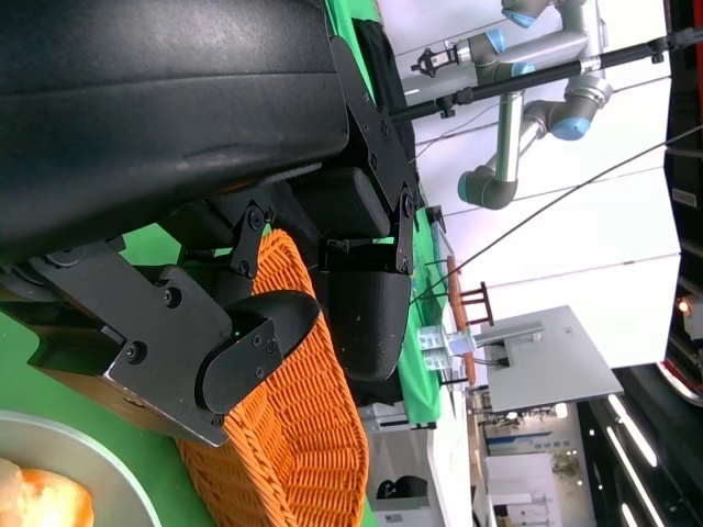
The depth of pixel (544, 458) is 469.5 centimetres.
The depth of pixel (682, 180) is 385.6 centimetres.
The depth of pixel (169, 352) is 8.7 centimetres.
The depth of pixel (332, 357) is 45.5 centimetres.
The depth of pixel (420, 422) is 97.6 centimetres.
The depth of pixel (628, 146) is 180.8 centimetres.
